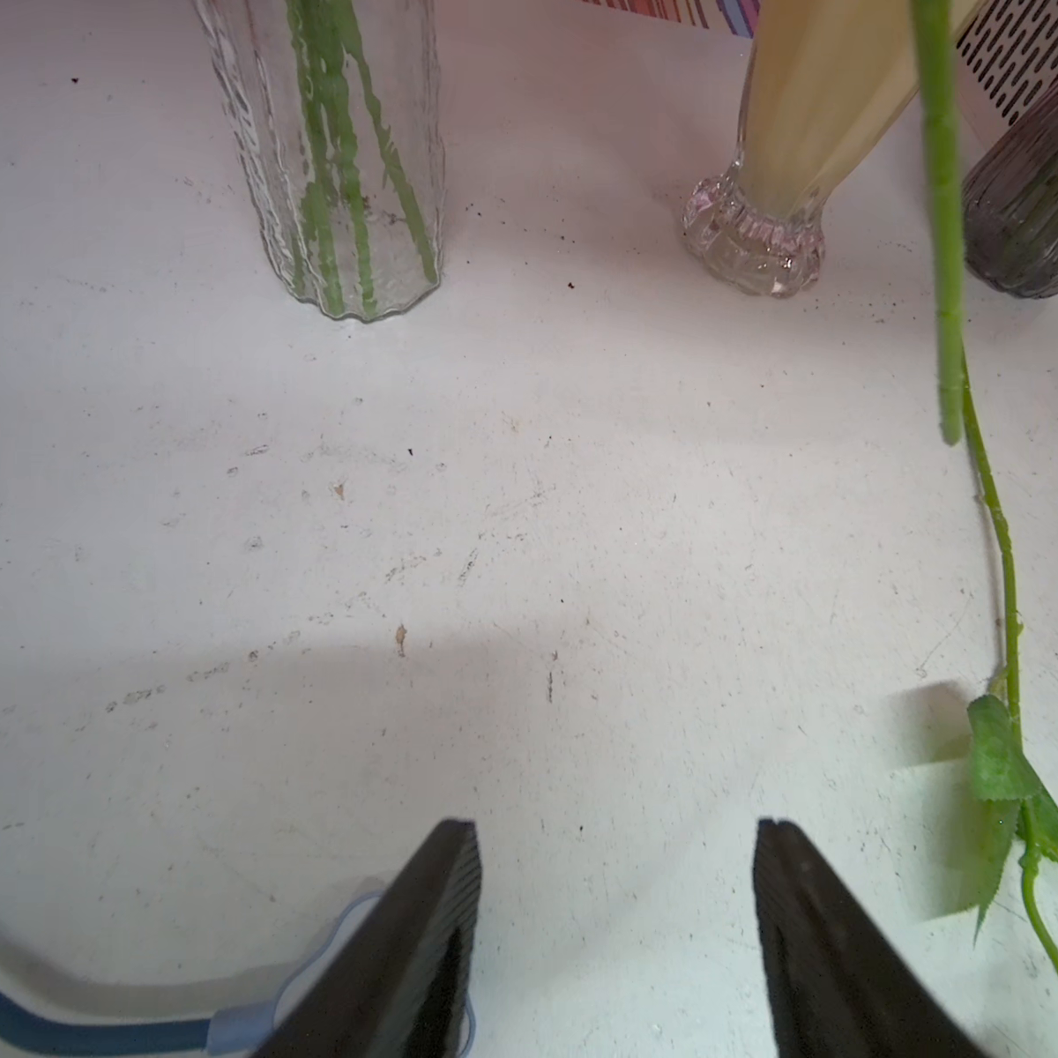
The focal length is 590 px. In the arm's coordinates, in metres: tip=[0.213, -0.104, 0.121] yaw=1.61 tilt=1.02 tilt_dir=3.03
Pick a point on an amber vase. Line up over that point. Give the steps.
Amber vase: at (800, 139)
Where the gripper would land: (529, 874)
Error right in the image ≈ 0.100 m
Error up in the image ≈ 0.286 m
Image right, in the arm's axes = (cos(yaw), sin(yaw)) = (cos(1.61), sin(1.61)) = (-0.039, 0.999)
Image up, in the arm's axes = (-sin(yaw), cos(yaw)) = (-0.999, -0.039)
Move = error right × image right + error up × image up = 0.100 × (-0.039, 0.999) + 0.286 × (-0.999, -0.039) = (-0.290, 0.089) m
New position = tip + move = (0.213, -0.104) + (-0.290, 0.089) = (-0.077, -0.015) m
Distance to move = √((-0.290)² + 0.089²) = 0.303 m
Lined up before moving (within 0.02 m)? 0.303 ≥ 0.02, so no
